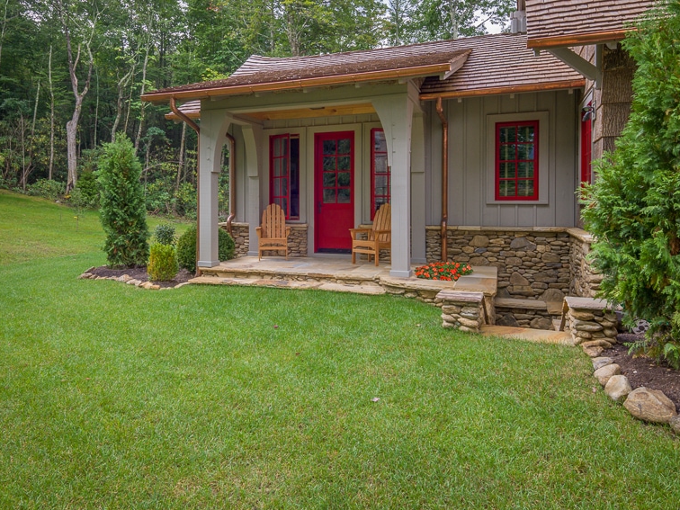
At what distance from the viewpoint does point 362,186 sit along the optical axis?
808cm

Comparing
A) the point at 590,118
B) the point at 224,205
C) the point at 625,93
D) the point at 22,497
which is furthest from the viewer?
the point at 224,205

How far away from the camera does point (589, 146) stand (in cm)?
616

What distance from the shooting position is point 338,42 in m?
19.5

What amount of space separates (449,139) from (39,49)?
1985 centimetres

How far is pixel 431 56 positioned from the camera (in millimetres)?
6323

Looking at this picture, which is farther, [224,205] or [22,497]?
[224,205]

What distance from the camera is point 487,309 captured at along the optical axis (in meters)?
5.13

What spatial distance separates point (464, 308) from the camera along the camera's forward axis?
4.39 m

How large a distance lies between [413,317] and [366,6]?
1830 cm

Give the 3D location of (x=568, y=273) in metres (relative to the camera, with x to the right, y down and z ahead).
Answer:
(3.24, 0.27, 6.99)

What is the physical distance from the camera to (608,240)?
130 inches

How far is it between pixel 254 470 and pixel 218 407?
0.71 m

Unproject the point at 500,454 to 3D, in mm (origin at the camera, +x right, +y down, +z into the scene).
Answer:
(766, 953, 2346)

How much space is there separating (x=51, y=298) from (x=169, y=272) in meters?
1.51

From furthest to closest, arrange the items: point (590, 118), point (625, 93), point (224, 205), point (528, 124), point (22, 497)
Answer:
point (224, 205) > point (528, 124) > point (590, 118) > point (625, 93) > point (22, 497)

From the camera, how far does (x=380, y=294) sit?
5885mm

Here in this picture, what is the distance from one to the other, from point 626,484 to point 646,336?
134cm

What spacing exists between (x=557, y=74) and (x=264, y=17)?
1519 cm

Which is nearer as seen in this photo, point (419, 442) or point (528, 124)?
point (419, 442)

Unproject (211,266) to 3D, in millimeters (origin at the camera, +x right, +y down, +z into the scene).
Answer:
(-1845, 169, 7102)

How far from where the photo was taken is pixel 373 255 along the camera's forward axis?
25.2 ft
